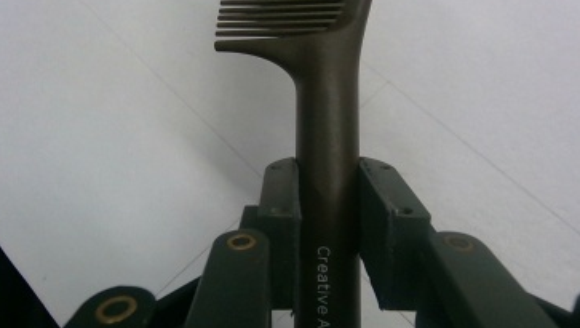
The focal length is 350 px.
Is the separation between the dark comb at (326, 100) and the camera under 3 cm? True or false?
Answer:
false
Is the separation between the spot at pixel (130, 85) and the camera under 30 cm? True or false?
Answer:
true
Is the separation between the spot at pixel (243, 172) and the camera under 27 cm? True or false?
Answer:
true
Is the separation between the spot at pixel (520, 228) and the camera under 22 cm? True or false?
Answer:
true
